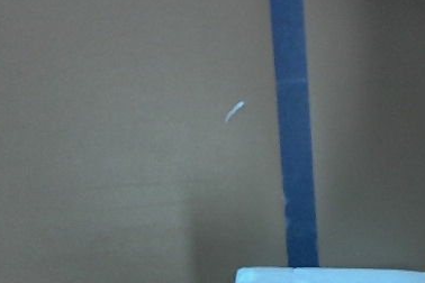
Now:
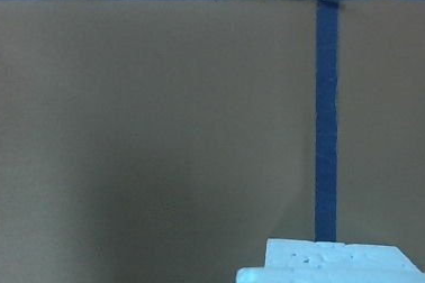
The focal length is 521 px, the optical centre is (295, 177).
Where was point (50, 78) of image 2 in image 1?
out of view
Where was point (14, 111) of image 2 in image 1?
out of view
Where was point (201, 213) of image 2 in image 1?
out of view
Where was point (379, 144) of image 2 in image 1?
out of view
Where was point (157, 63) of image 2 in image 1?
out of view
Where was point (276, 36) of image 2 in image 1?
out of view
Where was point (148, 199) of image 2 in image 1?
out of view
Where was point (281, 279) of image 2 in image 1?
moved
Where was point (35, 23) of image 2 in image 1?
out of view
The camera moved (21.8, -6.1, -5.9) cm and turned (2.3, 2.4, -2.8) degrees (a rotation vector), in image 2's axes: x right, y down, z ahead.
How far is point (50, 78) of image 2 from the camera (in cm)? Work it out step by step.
Match in image 1: out of view, so can't triangulate
Estimated depth: about 22.2 cm
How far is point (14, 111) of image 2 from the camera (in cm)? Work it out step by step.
Match in image 1: out of view, so can't triangulate
Estimated depth: about 22.2 cm
